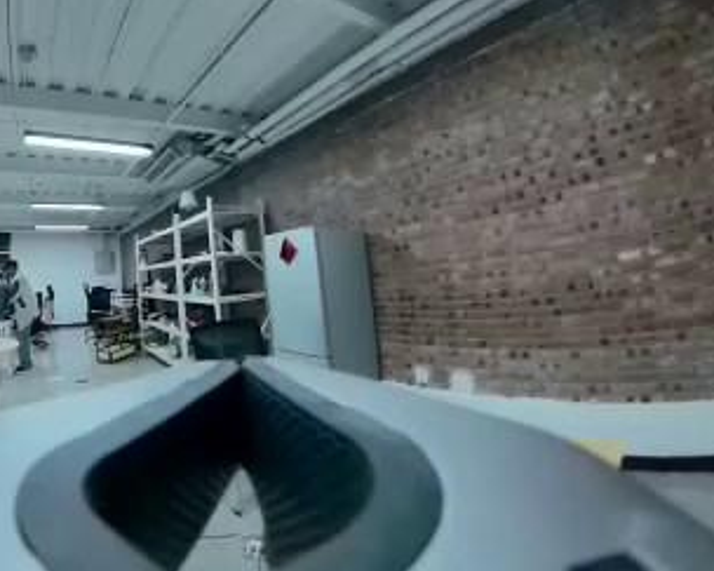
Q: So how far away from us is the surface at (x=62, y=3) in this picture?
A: 1.06 m
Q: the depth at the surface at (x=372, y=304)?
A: 2.65 m
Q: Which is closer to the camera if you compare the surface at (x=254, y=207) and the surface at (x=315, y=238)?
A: The surface at (x=315, y=238)
